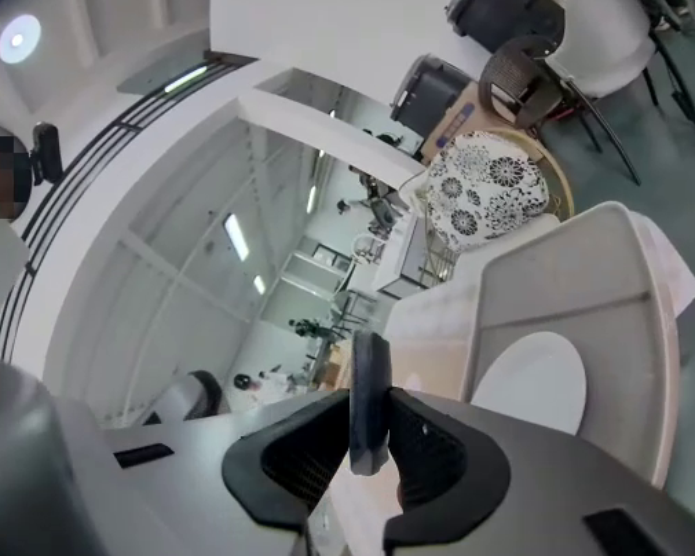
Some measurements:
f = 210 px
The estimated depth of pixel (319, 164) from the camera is 478 cm.
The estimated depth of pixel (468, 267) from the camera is 62 cm.
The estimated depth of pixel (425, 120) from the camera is 126 cm.
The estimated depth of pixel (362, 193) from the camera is 503 cm.
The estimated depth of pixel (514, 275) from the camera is 23 cm.
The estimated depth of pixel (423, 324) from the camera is 44 cm.
